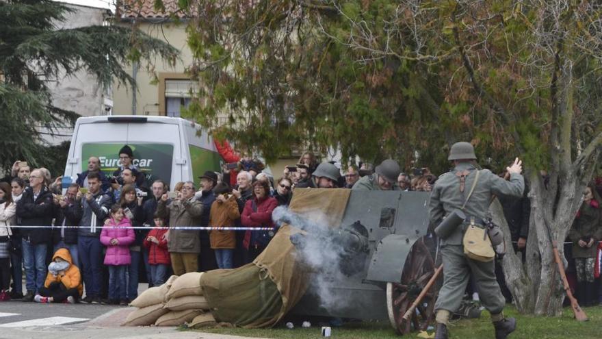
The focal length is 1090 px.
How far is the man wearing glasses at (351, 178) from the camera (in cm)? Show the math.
Endpoints: (349, 166), (351, 187)
Physical size ≈ 29.7 cm
Apparent size = sqrt((351 - 349)^2 + (187 - 166)^2) = 21 px
Depth = focal length * physical size / apparent size = 1090 * 29.7 / 21 = 1541.6 cm
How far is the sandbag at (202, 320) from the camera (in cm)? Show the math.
Endpoints: (187, 326), (217, 322)
Physical size ≈ 32.4 cm
Apparent size = sqrt((217 - 187)^2 + (326 - 322)^2) = 30 px
Depth = focal length * physical size / apparent size = 1090 * 32.4 / 30 = 1177.2 cm
